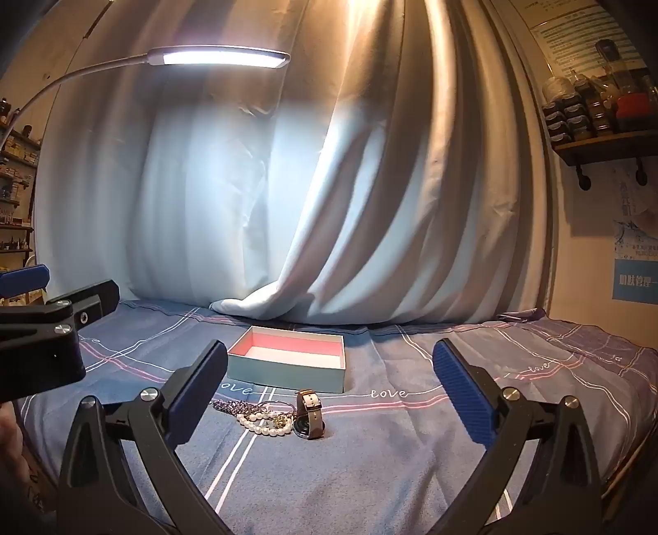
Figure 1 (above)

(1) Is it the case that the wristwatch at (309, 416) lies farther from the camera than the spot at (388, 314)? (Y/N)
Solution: N
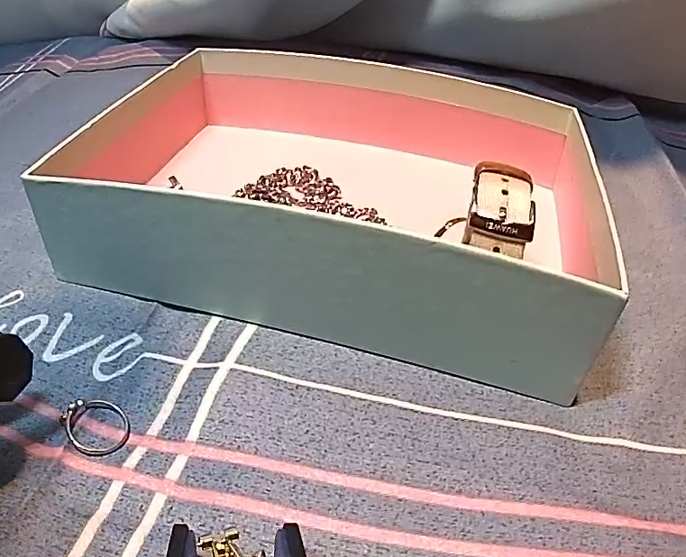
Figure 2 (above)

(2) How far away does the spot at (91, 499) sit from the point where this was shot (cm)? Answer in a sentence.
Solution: From where the picture was taken, the spot at (91, 499) is about 12.9 cm away.
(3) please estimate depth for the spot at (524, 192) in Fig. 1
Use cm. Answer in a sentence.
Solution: The camera sees the spot at (524, 192) in Fig. 1 at a depth of 70.2 cm.
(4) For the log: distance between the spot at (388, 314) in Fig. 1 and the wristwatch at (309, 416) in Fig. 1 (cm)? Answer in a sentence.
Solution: Measured point to point, the spot at (388, 314) in Fig. 1 and the wristwatch at (309, 416) in Fig. 1 are 47.6 cm apart.
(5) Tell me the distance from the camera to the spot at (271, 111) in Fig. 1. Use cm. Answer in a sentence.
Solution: The distance from the camera to the spot at (271, 111) in Fig. 1 is 59.6 cm.
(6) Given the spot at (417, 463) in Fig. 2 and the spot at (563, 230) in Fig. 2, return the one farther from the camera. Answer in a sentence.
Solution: Between the spot at (417, 463) in Fig. 2 and the spot at (563, 230) in Fig. 2, the one lying at greater depth is the spot at (563, 230) in Fig. 2.
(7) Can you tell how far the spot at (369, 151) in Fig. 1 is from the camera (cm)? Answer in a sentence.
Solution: Along the camera's viewing axis, the spot at (369, 151) in Fig. 1 is 50.8 cm out.
